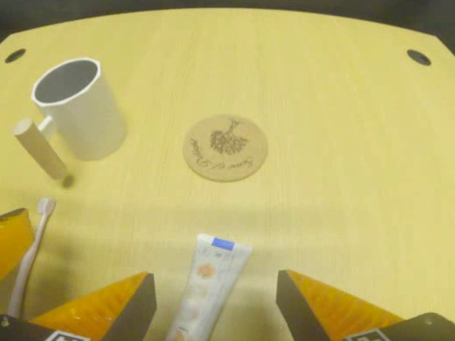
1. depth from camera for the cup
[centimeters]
~27.1 cm
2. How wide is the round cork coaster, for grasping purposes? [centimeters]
~9.3 cm
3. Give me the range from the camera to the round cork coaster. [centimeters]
~31.5 cm
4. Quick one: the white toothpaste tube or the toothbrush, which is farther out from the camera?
the toothbrush
